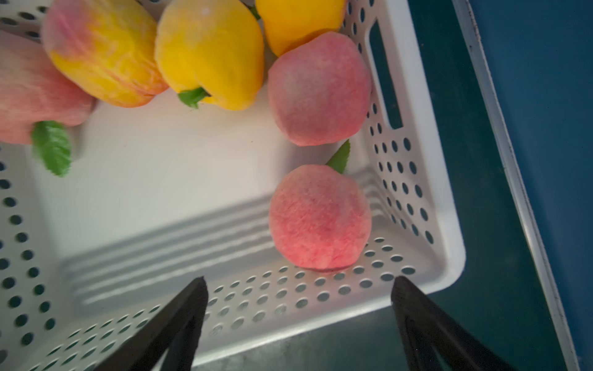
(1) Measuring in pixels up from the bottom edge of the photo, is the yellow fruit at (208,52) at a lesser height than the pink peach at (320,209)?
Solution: No.
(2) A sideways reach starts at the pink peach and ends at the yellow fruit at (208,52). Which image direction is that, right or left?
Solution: Left.
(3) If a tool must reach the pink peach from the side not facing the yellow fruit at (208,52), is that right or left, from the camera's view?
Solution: Right.
